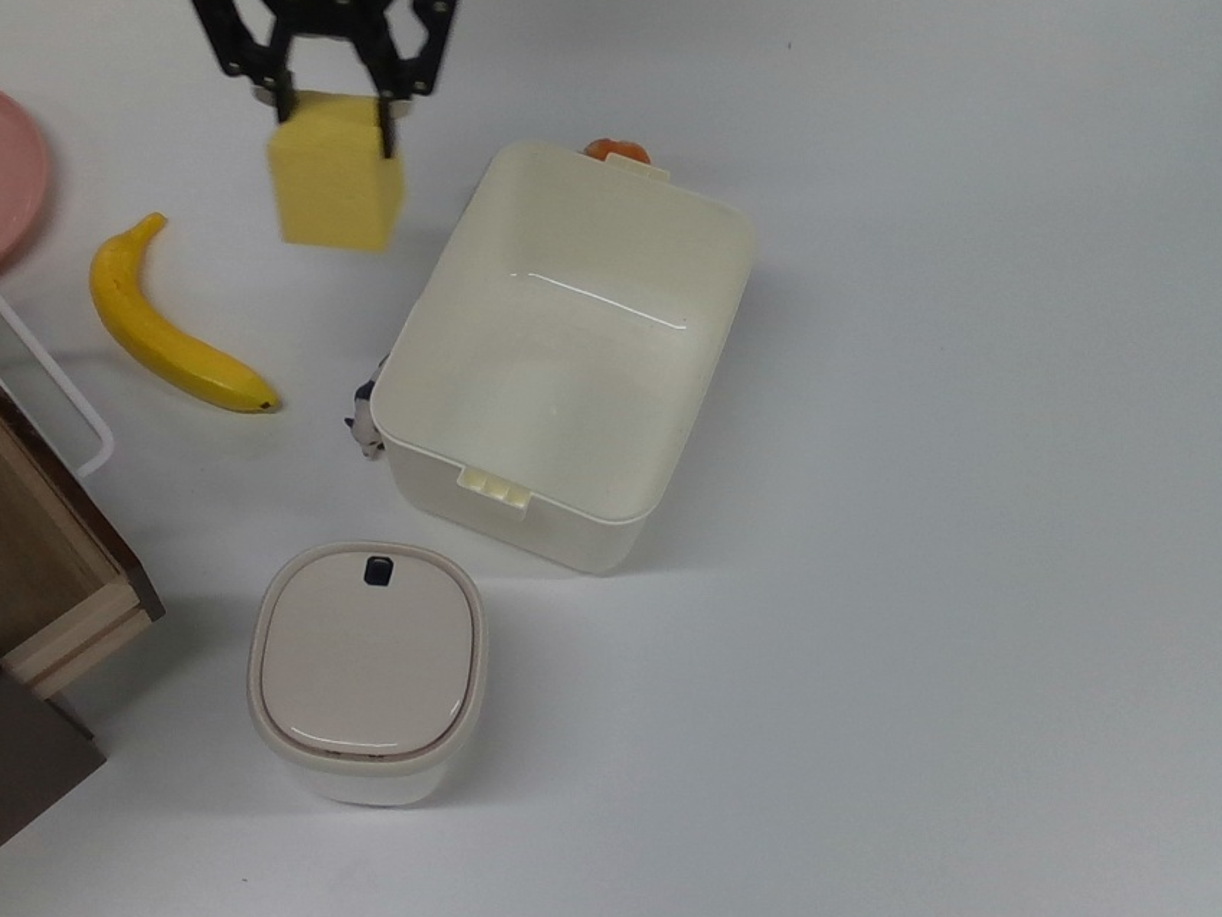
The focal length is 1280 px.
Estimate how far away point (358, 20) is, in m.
0.648
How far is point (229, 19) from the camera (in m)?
0.669
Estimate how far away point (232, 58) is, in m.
0.678
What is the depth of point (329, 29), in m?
0.660
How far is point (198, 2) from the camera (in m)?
0.655
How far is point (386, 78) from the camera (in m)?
0.676
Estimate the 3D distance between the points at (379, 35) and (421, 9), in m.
0.033
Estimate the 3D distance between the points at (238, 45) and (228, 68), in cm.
1.4
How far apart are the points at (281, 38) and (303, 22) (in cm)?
1.4
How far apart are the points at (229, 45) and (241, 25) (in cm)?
2.0
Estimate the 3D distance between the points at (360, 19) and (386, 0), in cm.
1.6
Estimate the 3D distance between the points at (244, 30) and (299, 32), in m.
0.042
